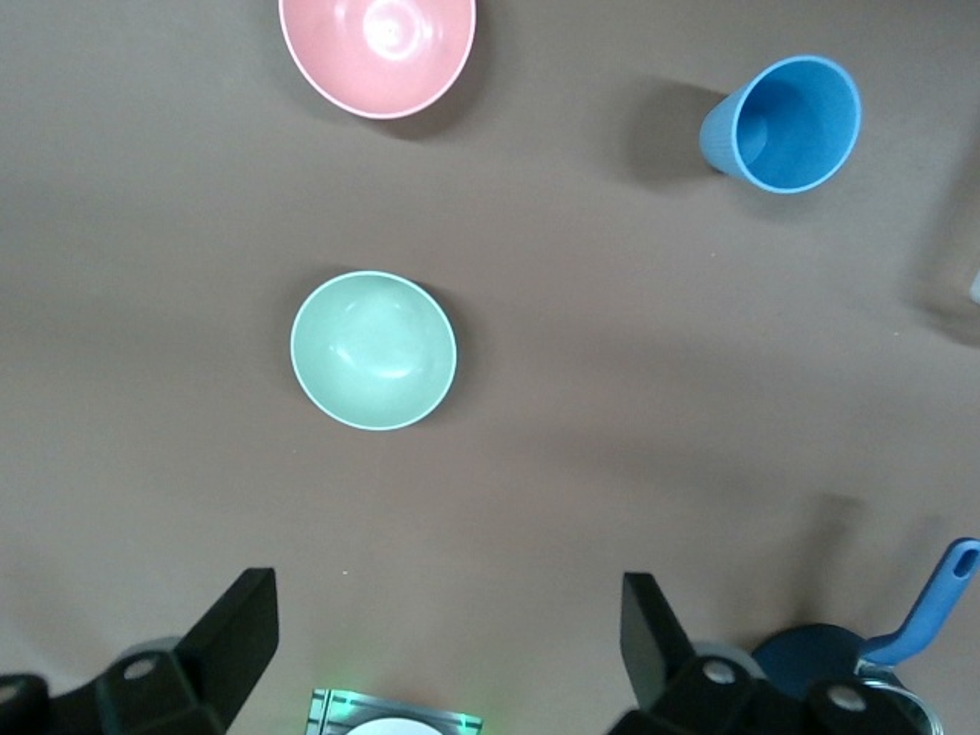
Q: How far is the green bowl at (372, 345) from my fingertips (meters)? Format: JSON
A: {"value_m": 0.390}
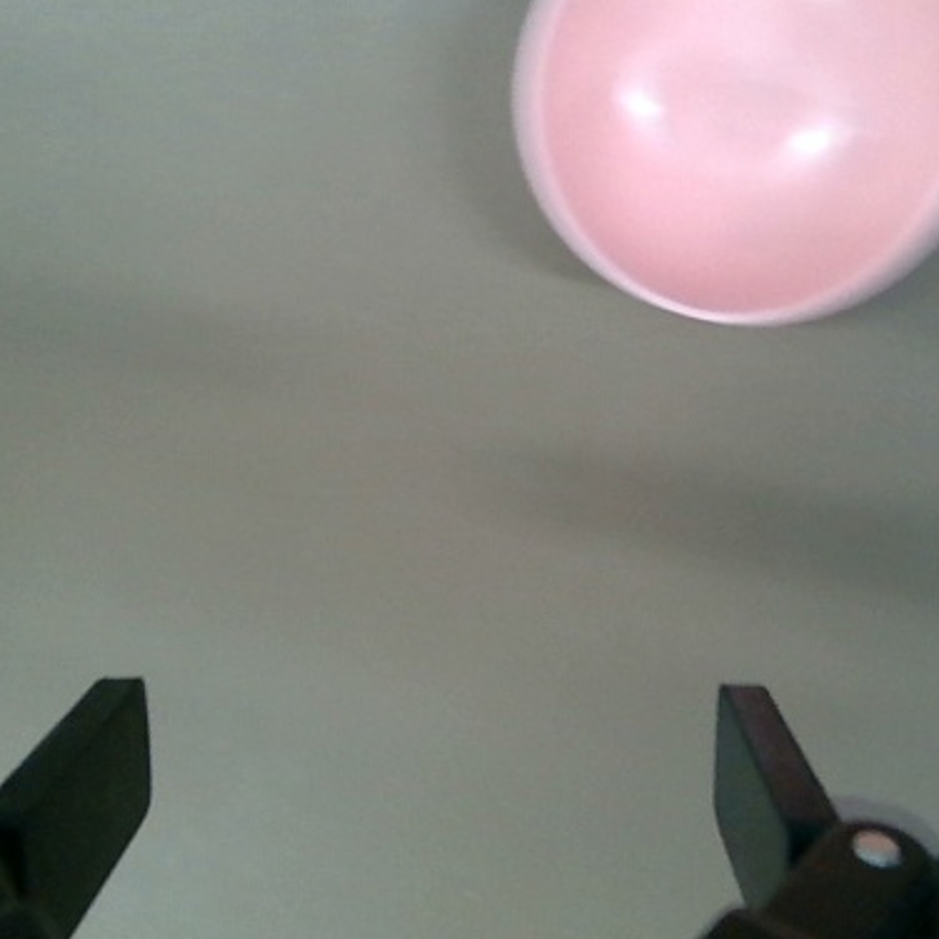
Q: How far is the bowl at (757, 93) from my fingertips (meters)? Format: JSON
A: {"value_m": 0.238}
